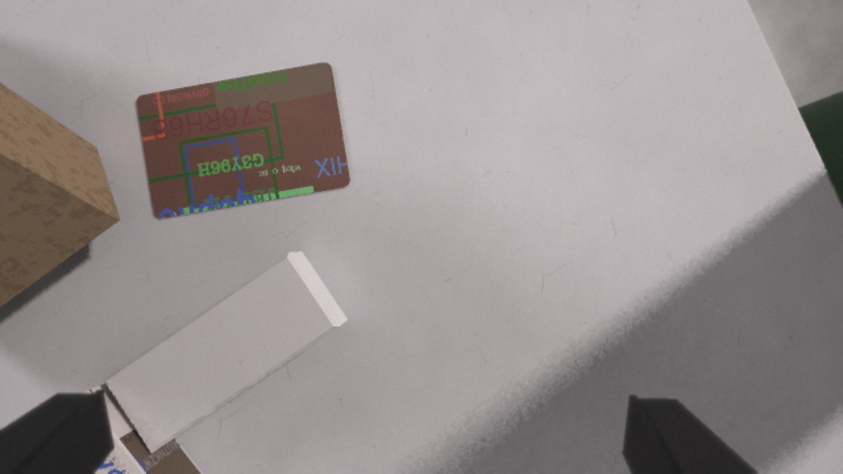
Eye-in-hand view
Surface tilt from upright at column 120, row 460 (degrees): 89°
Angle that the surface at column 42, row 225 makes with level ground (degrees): 61°
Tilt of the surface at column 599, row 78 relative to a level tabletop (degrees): 0°
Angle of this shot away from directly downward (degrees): 3°
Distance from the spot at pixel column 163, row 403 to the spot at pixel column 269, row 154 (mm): 108 mm
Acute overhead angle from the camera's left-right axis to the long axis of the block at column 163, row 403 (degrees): 34°
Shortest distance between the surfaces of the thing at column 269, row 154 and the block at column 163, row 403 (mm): 24 mm
